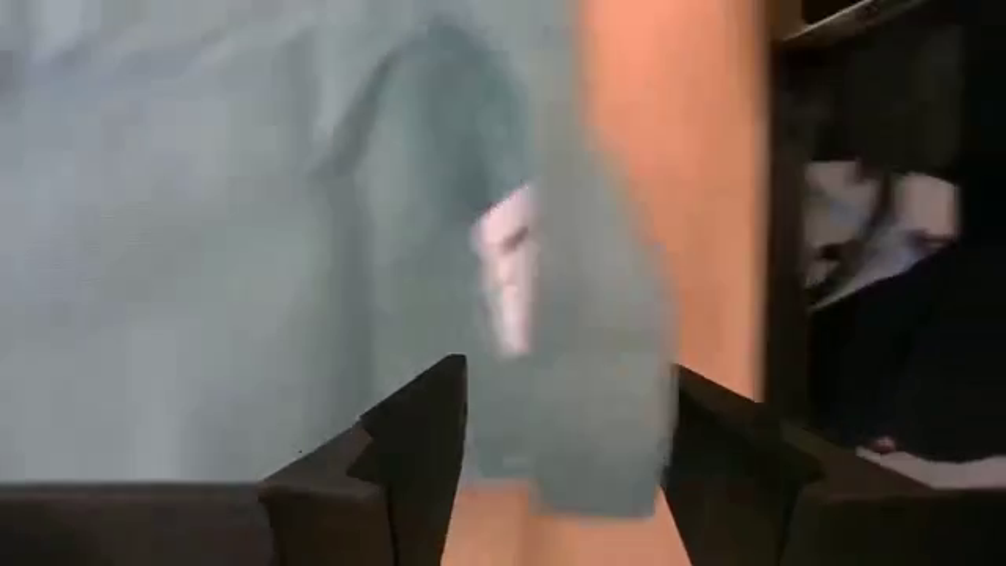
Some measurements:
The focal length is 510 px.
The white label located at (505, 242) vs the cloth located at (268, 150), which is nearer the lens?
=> The cloth, by the look of it.
